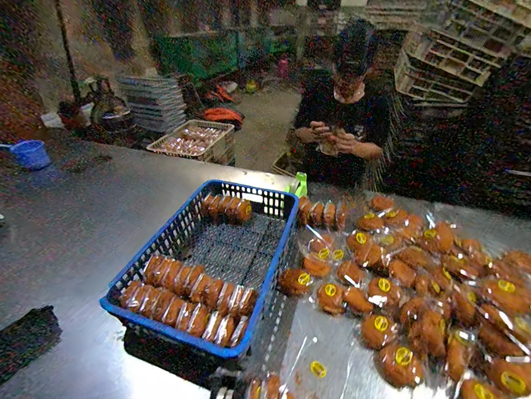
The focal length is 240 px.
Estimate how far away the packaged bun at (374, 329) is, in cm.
67.9
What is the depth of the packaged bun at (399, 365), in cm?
61.7
